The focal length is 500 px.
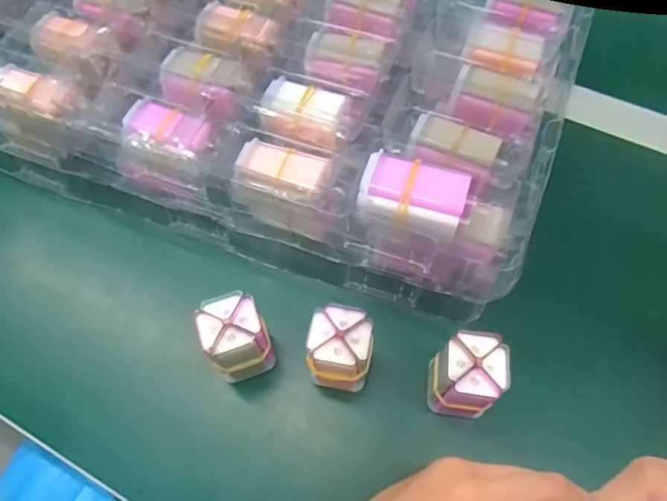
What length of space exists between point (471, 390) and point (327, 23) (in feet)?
0.921

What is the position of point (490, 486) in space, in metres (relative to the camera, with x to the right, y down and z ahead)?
(0.069, 0.103, 0.217)

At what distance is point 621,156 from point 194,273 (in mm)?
338

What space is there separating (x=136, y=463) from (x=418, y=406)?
177 millimetres

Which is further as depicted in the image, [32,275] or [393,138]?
[32,275]

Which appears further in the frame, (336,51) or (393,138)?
(336,51)

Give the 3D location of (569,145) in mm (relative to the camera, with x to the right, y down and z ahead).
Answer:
(182, -80, 383)

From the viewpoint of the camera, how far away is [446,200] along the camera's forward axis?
26.0 cm

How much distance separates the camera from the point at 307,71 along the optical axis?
1.195ft

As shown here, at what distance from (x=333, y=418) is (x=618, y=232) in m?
0.243

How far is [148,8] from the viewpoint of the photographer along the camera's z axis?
0.397 m

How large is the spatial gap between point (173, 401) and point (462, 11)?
34.0cm

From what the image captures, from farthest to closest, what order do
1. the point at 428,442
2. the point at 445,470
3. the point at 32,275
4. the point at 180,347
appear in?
the point at 32,275 → the point at 180,347 → the point at 428,442 → the point at 445,470

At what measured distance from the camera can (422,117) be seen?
0.325 meters

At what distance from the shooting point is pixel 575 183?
1.229 feet

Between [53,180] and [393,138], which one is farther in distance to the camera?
[53,180]

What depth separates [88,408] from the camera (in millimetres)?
319

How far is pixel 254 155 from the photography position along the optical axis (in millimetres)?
317

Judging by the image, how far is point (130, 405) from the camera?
31.9 centimetres

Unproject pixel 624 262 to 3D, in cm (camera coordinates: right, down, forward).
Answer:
(20.4, 0.9, 35.0)

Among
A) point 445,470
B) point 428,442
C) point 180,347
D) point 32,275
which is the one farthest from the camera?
point 32,275

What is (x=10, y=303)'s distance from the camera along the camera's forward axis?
0.359 metres

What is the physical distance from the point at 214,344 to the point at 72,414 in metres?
0.123
